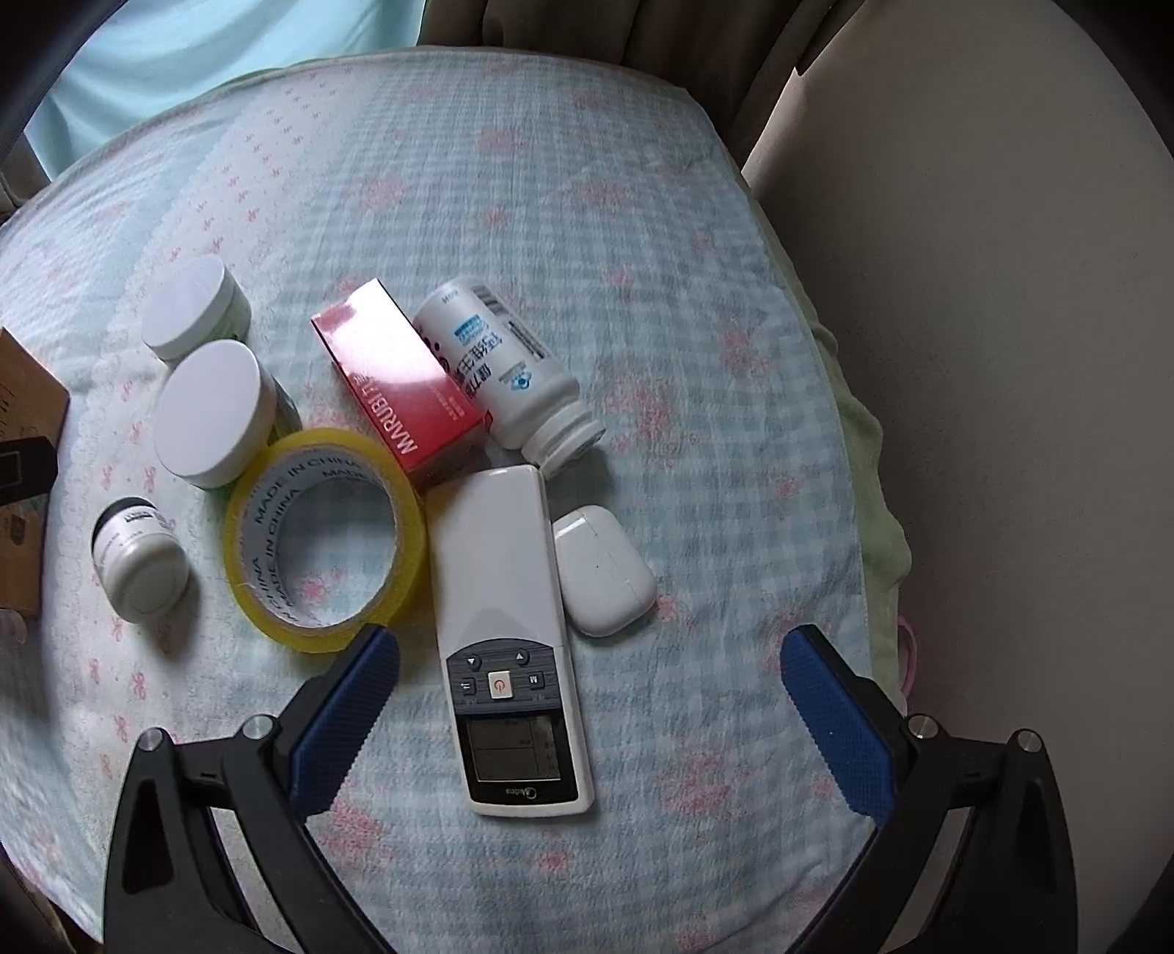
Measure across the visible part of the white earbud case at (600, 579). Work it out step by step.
True size ≈ 6.1 cm
Edge pixels: (562, 518), (629, 625)
Size in the image = sqrt((629 - 562)^2 + (625 - 518)^2) = 126 px
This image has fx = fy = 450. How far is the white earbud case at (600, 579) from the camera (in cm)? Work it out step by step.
Distance = focal length * true size / size in the image = 450 * 6.1 / 126 = 21.8 cm
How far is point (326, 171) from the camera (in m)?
0.258
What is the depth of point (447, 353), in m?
0.197
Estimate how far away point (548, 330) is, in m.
0.256
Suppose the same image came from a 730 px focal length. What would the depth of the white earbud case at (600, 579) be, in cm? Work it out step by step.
Distance = focal length * true size / size in the image = 730 * 6.1 / 126 = 35.3 cm
